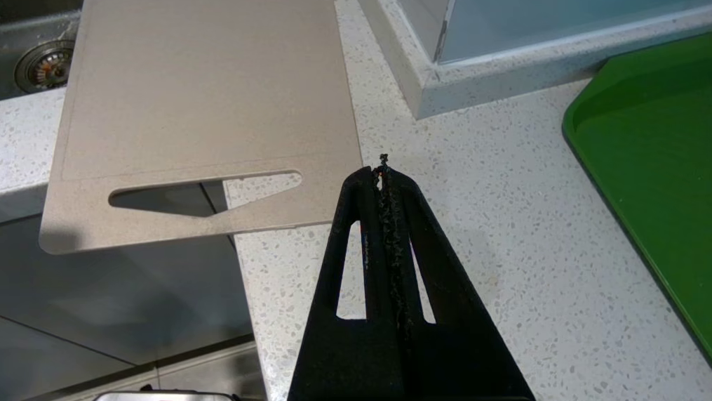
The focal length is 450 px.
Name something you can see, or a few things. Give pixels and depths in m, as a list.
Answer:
- pale beige cutting board (200,71): 0.390 m
- dark green flat board (699,198): 0.358 m

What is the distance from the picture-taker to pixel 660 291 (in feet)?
1.064

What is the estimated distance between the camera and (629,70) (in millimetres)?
381

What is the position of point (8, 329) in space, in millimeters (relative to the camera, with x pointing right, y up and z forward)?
(-473, -175, 587)

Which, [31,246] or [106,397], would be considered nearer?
[31,246]

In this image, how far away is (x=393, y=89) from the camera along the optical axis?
0.397m

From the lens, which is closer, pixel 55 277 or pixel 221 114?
pixel 221 114

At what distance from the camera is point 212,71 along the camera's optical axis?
390 millimetres

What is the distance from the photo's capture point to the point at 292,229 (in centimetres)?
33.2

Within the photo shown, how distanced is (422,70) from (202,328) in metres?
0.696

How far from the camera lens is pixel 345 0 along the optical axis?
0.436 metres

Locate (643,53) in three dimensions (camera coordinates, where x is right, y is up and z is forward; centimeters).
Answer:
(24.1, 12.3, 38.8)

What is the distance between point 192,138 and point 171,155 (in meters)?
0.022

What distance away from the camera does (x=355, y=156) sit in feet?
1.166

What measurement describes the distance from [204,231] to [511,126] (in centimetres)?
26.2

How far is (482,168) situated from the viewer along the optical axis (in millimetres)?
364

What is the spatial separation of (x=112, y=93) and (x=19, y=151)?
8.8 centimetres

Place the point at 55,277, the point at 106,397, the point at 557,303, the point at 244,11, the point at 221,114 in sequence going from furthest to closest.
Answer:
the point at 106,397 > the point at 55,277 > the point at 244,11 > the point at 221,114 > the point at 557,303
